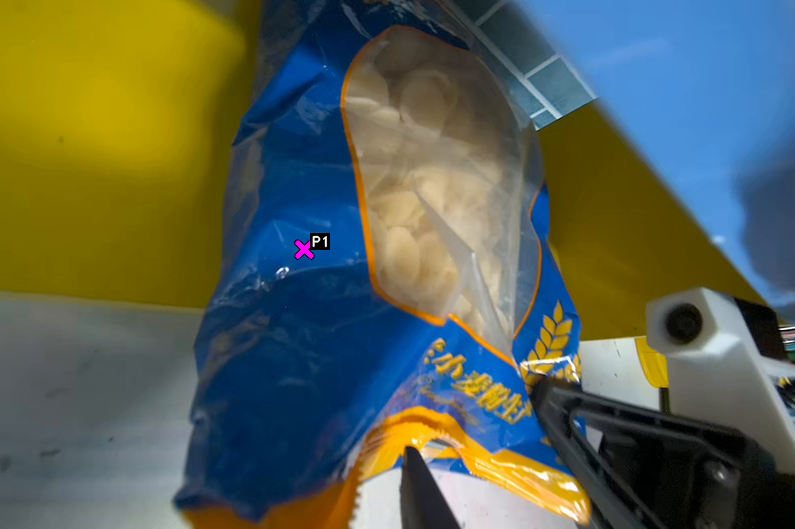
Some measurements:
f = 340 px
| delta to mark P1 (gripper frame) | 12mm to the left, then 52mm up, then 18mm forward. |
